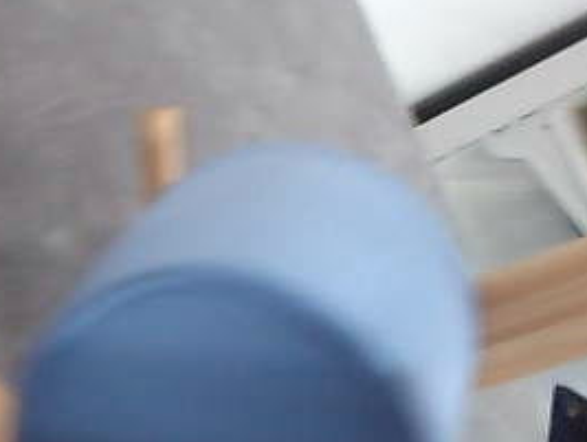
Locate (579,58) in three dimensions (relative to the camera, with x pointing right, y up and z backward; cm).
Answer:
(44.9, 25.8, -161.9)

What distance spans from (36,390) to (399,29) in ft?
3.917

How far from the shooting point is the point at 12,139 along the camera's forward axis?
19.18 inches

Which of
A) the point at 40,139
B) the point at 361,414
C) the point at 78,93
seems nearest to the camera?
the point at 361,414

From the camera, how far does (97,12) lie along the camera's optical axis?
598 millimetres

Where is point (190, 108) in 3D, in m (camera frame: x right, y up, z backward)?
(-0.067, 0.073, -0.641)

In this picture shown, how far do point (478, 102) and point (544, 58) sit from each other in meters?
0.137

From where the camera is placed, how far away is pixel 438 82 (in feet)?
5.217

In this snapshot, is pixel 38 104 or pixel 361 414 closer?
pixel 361 414

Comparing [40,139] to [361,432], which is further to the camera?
[40,139]

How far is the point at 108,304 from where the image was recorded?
127mm

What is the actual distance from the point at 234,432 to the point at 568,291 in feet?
0.389

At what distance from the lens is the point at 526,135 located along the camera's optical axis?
67.60 inches

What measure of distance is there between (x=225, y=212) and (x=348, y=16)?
0.844 m

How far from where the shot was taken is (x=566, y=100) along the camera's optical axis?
1667mm

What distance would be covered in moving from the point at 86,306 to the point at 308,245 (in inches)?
1.21

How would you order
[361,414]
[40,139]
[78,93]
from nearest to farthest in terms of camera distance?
[361,414], [40,139], [78,93]

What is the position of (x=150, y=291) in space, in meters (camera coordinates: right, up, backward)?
(-0.018, -0.009, -0.126)

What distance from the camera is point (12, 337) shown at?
0.436 m

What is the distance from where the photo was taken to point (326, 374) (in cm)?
12.2

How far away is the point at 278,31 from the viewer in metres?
0.807
